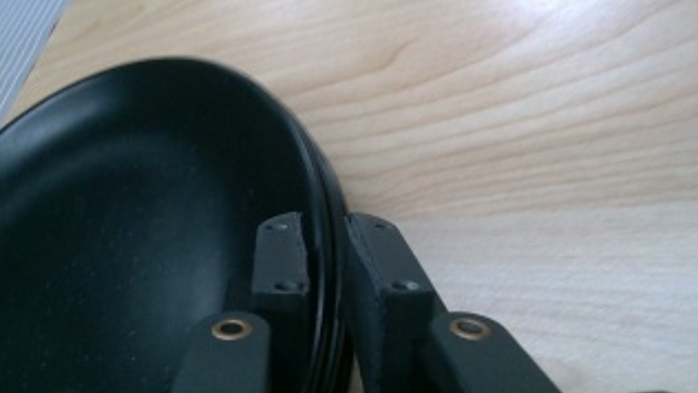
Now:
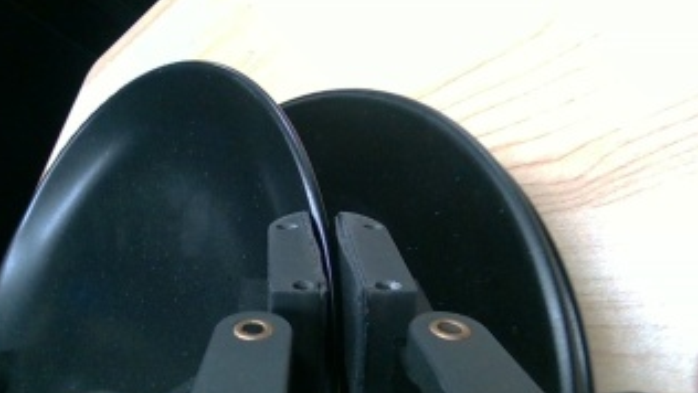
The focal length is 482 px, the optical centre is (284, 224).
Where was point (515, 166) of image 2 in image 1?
[337, 176]
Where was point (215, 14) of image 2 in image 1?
out of view
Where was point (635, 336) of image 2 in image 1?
hidden
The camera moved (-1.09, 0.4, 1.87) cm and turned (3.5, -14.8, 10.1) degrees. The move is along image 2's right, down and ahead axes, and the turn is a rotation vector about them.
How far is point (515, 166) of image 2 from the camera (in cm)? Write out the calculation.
Match in image 1: (337, 176)
Lens distortion: small
With the camera's turn undone = (337, 176) rotated by (-3.5, 14.8, -10.1) degrees = (461, 183)
Disparity in x = 461 - 515 = -54 px
Pixels from centre = 461 - 284 = 177 px
Depth = (focal length × move right - pixels from centre × move ahead) / disparity = (482 × (-1.09) - 177 × 1.87) / (-54) = (-525.38 - 330.99) / (-54) = -856.37 / (-54) = 15.9 cm
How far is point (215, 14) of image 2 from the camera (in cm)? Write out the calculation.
Match in image 1: out of view, so can't triangulate
Depth ≈ 42.0 cm
